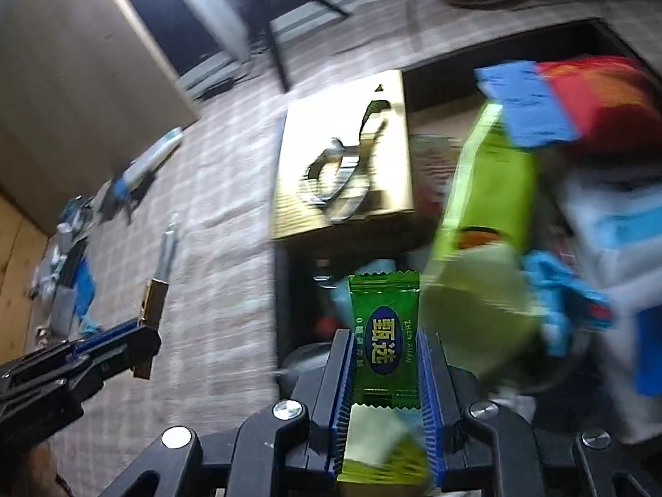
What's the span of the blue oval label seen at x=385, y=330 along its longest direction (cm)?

Around 2.3 centimeters, longest side.

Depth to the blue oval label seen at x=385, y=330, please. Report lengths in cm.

I'd estimate 12.1 centimeters.

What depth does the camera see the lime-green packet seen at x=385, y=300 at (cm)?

About 12.5 centimeters from the camera.

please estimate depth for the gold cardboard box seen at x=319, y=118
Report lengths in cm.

Somewhere near 25.5 centimeters.

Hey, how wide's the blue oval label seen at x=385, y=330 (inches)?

I'd say 0.5 inches.

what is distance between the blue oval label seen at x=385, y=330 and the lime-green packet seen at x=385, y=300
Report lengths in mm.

About 10 millimeters apart.

